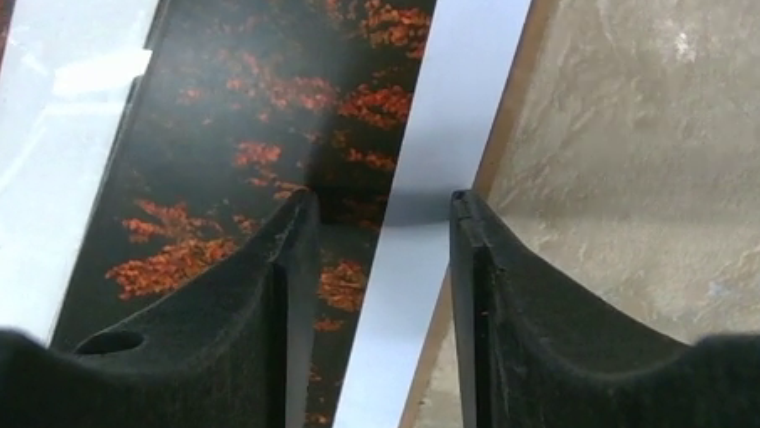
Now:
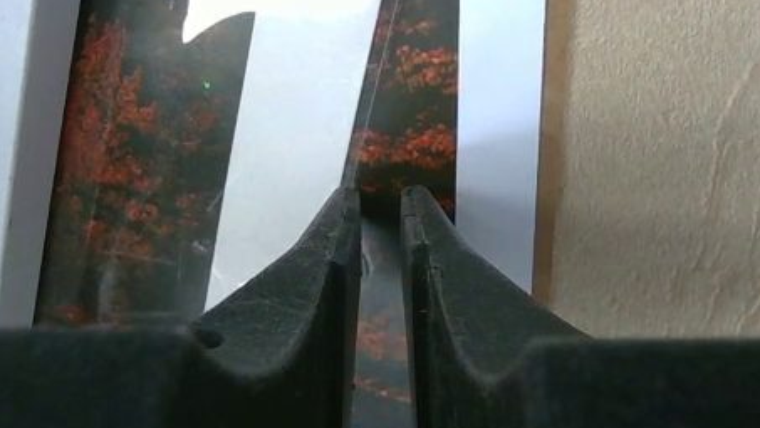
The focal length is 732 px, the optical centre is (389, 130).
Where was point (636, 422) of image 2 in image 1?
on the gripper
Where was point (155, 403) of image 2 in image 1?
on the gripper
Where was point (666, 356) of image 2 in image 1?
on the gripper
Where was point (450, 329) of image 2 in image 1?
on the gripper
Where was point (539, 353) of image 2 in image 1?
on the gripper
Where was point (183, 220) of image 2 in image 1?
out of view
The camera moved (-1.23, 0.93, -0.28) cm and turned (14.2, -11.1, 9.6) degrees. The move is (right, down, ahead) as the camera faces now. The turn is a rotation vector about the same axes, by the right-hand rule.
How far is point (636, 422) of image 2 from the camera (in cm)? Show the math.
Match in image 1: it moves with the camera, so can't triangulate
Depth by eye ≈ 3.2 cm
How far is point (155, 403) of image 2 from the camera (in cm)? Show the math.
Match in image 1: it moves with the camera, so can't triangulate
Depth by eye ≈ 3.5 cm
